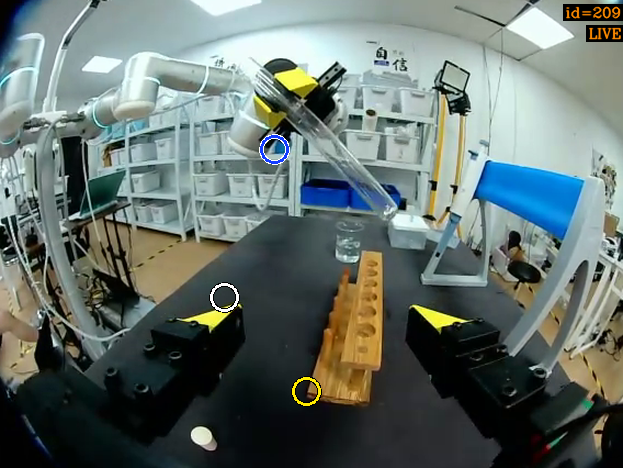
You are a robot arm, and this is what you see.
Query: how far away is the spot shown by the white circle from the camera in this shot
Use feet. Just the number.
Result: 1.3
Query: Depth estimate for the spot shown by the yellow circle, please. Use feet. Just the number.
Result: 0.7
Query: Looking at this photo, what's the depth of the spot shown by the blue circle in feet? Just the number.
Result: 6.5
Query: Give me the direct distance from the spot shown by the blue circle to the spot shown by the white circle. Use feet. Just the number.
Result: 6.0
